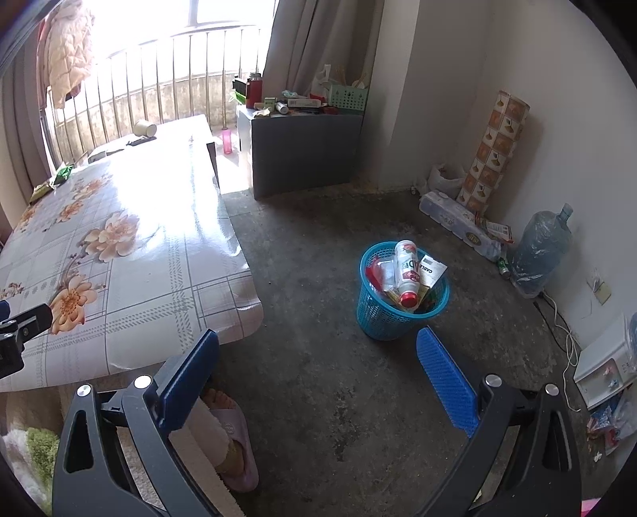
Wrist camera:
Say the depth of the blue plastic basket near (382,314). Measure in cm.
about 58.4 centimeters
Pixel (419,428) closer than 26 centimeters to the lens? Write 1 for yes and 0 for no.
0
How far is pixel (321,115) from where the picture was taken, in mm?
about 953 millimeters
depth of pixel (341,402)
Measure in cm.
about 57.1 centimeters
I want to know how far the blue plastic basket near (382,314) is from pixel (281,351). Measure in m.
about 0.299 meters
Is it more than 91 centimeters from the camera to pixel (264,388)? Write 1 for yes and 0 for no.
0
